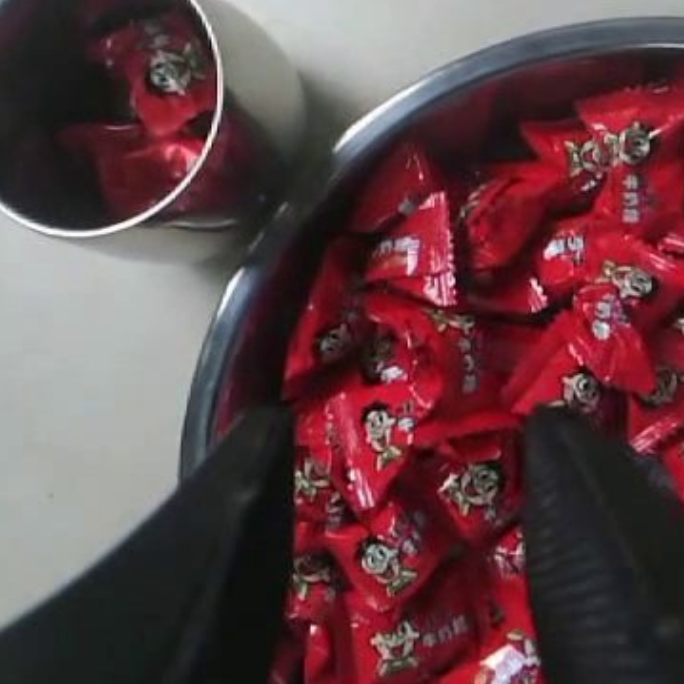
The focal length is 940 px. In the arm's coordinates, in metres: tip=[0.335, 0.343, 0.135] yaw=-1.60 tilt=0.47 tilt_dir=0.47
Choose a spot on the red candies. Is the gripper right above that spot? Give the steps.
Red candies: pixel (648, 284)
Going straight down, the gripper lands at: (516, 375)
Gap right in the picture: about 0.032 m
Gap up in the picture: about 0.024 m
Picture right, in the arm's axes = (cos(yaw), sin(yaw)) = (cos(-1.60), sin(-1.60)) = (-0.029, -1.000)
Picture up, in the arm's axes = (-sin(yaw), cos(yaw)) = (1.000, -0.029)
Move = gap right * picture right + gap up * picture up = 0.032 * (-0.029, -1.000) + 0.024 * (1.000, -0.029) = (0.023, -0.033) m
New position = tip + move = (0.335, 0.343) + (0.023, -0.033) = (0.358, 0.310) m
Length of the move = sqrt(0.023^2 + (-0.033)^2) = 0.040 m
Lined up (within 0.02 m)? 0.040 >= 0.02, so no
